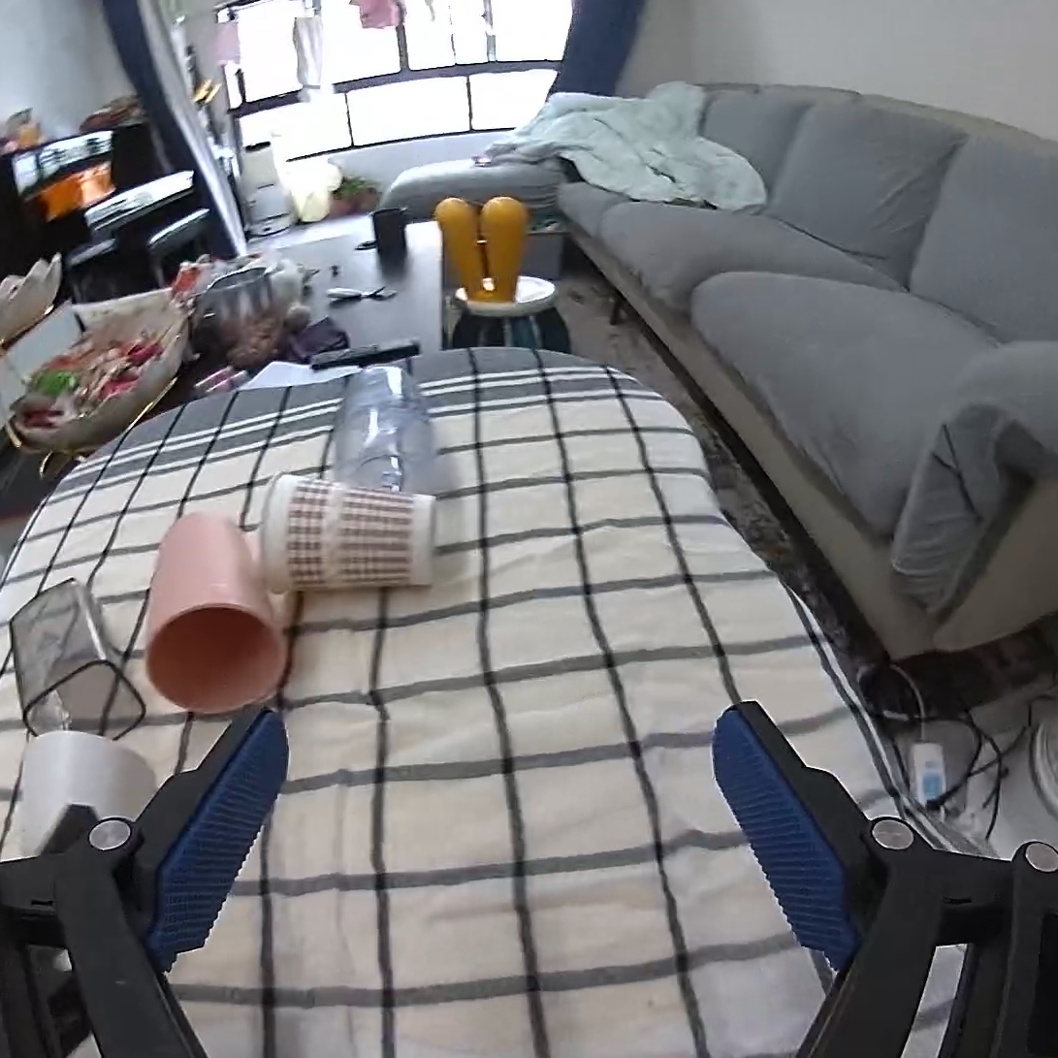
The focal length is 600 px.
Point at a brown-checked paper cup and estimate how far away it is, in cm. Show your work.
Location: (326, 535)
Edge pixels: (260, 533), (433, 533)
Span in pixels = 433 - 260 = 173 px
Physical span: about 9.4 cm
Distance from the camera = focal length * physical span / span in pixels = 600 * 9.4 / 173 = 32.6 cm
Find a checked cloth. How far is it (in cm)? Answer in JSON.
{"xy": [503, 913], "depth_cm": 20.8}
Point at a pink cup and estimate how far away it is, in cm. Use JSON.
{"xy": [212, 632], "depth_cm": 29.3}
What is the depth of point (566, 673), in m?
0.295
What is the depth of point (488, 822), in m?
0.239
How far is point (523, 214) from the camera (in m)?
1.188
